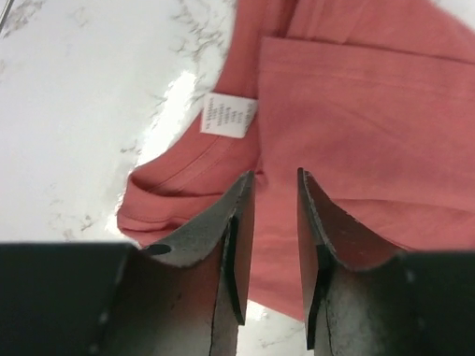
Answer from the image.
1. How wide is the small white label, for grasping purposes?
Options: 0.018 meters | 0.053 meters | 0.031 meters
0.031 meters
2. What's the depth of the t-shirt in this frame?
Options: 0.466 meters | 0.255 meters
0.255 meters
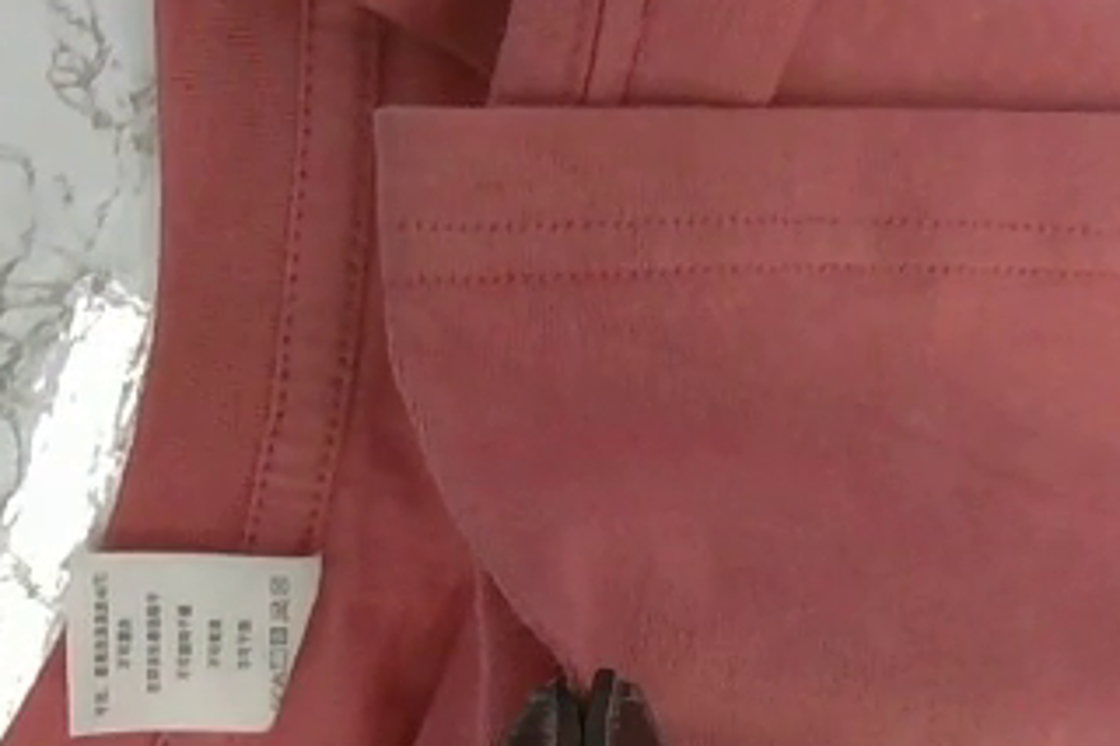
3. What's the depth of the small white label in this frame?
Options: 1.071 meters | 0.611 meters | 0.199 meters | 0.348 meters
0.199 meters
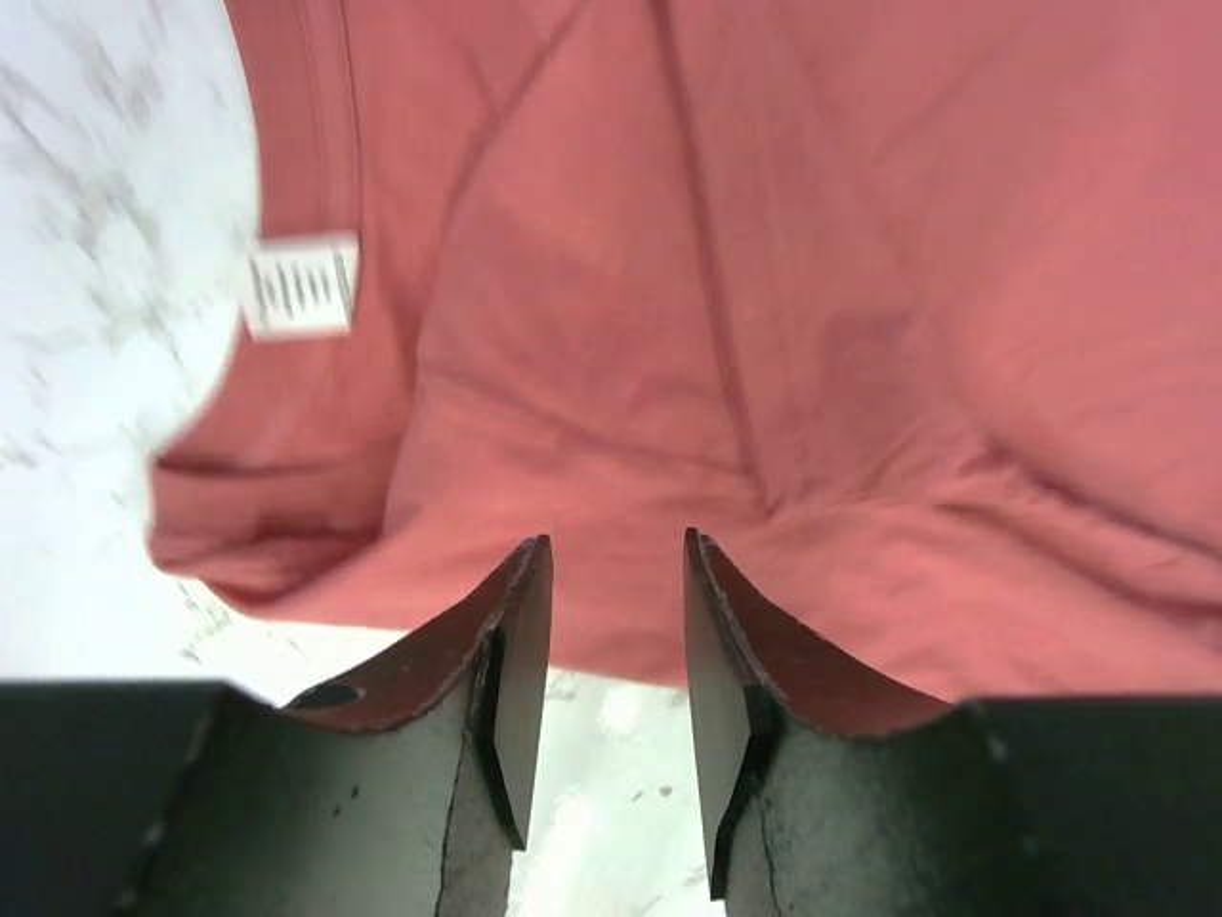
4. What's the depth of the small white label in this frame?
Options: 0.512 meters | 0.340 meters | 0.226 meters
0.226 meters
